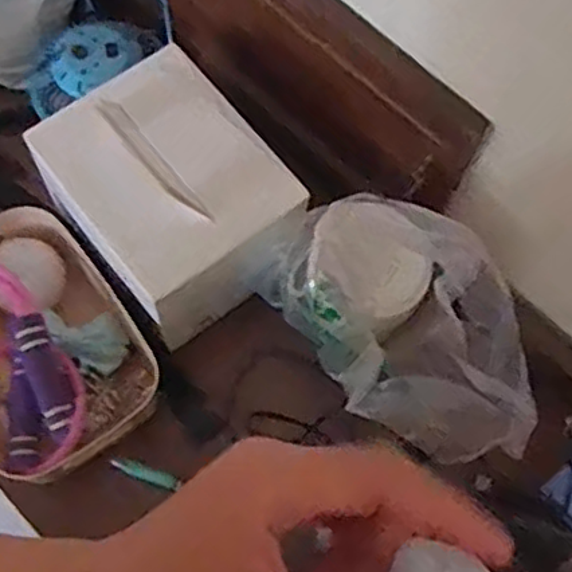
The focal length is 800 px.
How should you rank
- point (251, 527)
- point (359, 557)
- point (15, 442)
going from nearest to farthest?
point (251, 527) < point (359, 557) < point (15, 442)

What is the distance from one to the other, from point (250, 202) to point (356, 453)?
0.37 metres

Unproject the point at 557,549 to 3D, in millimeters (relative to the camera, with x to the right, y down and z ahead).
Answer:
(179, 175, 529)

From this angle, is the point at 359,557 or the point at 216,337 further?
the point at 216,337

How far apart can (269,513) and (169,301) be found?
1.225 feet

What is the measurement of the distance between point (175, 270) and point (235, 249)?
1.88 inches

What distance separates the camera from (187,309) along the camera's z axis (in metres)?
0.62

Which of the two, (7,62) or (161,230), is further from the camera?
(7,62)

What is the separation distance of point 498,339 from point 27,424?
356 mm

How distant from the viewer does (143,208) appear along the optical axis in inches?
24.02

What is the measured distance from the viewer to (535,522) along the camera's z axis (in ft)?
1.74

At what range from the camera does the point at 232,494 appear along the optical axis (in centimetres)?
23.8

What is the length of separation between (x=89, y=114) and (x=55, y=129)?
0.03 meters

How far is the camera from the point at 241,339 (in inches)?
27.13

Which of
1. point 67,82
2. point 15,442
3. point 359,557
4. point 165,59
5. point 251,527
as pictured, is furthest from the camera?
point 67,82

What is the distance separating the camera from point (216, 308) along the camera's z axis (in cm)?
67.1

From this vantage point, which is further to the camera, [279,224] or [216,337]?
[216,337]

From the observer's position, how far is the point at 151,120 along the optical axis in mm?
637

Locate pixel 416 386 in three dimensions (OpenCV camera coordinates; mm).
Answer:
(79, 60, 482)

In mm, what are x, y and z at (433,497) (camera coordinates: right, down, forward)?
(43, 63, 236)

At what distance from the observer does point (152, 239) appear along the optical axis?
0.60 m

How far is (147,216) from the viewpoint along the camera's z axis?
23.96 inches

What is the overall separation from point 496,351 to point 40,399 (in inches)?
13.96
